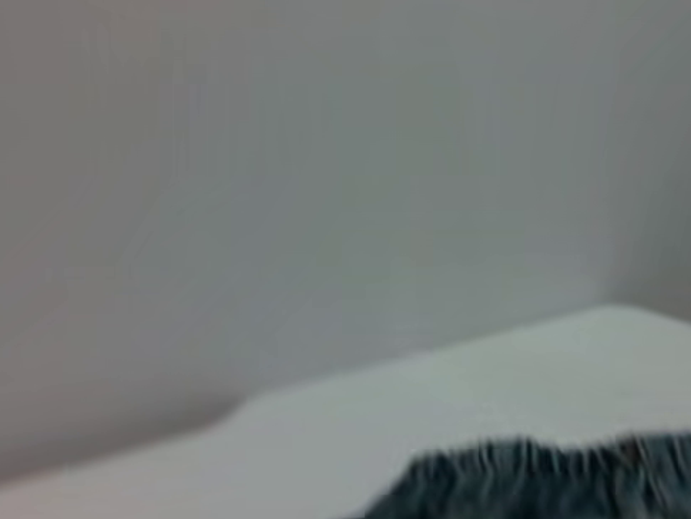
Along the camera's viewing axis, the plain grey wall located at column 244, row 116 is 20 inches out.
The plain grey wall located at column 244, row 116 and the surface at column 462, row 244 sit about 8 inches from each other.
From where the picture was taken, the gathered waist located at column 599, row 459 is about 13 inches away.
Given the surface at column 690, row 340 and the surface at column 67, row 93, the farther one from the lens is the surface at column 690, row 340.
